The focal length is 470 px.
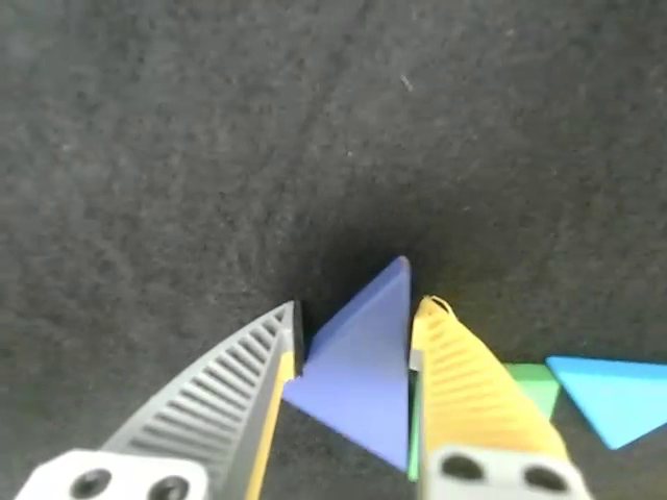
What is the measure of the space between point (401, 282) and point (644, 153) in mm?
55

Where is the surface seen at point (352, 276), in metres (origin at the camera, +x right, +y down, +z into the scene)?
(0.007, 0.008, 0.114)

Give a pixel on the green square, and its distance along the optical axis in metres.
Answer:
(535,382), 0.123 metres

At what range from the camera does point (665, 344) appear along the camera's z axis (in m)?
0.120

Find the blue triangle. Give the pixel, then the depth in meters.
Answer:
(614, 392), 0.125 meters

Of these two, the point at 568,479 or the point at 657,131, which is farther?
the point at 657,131

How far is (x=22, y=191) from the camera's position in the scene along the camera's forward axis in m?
0.104

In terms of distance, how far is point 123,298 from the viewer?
116 mm

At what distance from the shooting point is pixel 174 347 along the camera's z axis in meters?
0.123

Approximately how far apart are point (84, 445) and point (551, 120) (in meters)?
0.152

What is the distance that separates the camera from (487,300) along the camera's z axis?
0.382 ft

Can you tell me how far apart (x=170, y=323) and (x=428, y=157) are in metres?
0.074

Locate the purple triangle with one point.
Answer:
(359, 374)

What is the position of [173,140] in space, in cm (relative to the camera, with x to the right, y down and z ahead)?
(-3.0, -2.1, 9.7)

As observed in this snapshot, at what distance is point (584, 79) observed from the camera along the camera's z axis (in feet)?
0.293

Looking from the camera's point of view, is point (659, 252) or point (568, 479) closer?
point (568, 479)

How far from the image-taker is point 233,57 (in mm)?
89

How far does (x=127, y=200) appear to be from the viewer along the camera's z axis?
4.06 inches

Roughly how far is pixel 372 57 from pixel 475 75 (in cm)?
2.0

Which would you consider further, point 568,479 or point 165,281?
point 165,281
